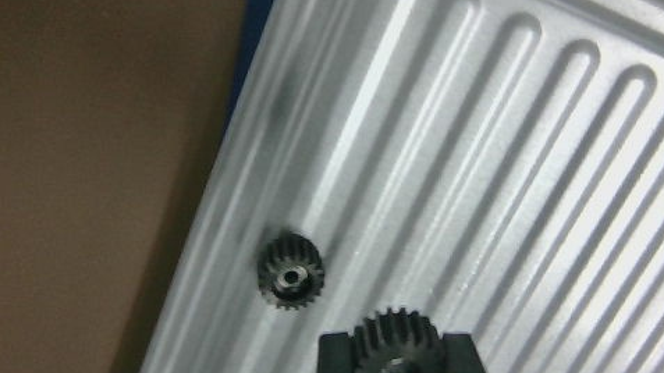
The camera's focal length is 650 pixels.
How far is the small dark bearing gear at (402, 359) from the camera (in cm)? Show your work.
True size ≈ 1.9 cm
Edges: (355, 359), (443, 359)
Apparent size = 443 - 355 = 88 px
Distance = focal length * true size / apparent size = 650 * 1.9 / 88 = 14.0 cm
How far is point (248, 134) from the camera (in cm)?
19.6
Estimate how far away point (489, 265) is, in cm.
21.7
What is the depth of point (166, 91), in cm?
19.4
